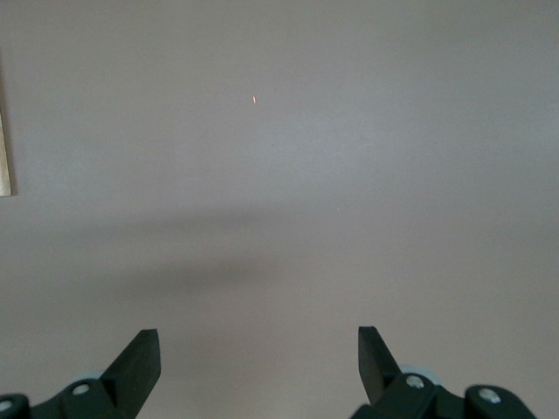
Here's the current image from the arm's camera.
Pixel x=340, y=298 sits 59.9 cm from the camera.
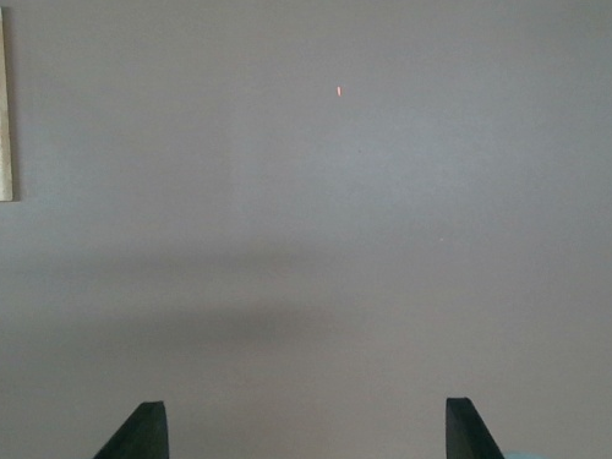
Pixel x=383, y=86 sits 59.4 cm from the camera.
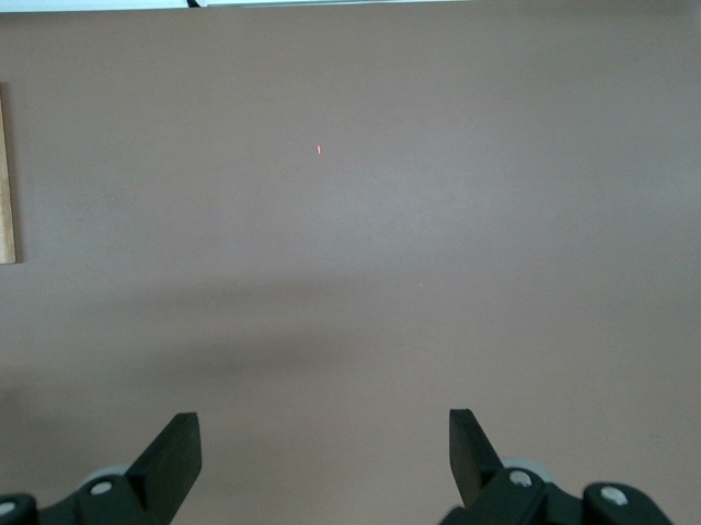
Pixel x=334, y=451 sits 60.0 cm from the camera.
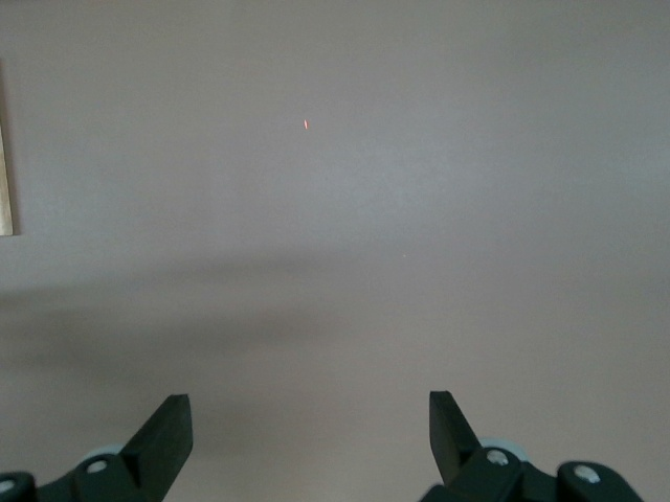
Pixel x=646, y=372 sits 61.1 cm from the camera.
